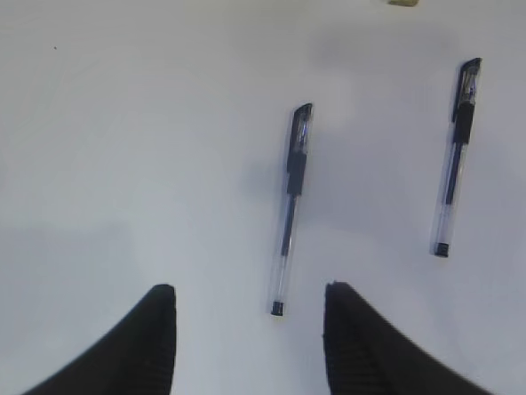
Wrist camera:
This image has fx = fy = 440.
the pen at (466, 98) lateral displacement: Right by 16 centimetres
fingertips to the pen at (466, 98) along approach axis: 23 centimetres
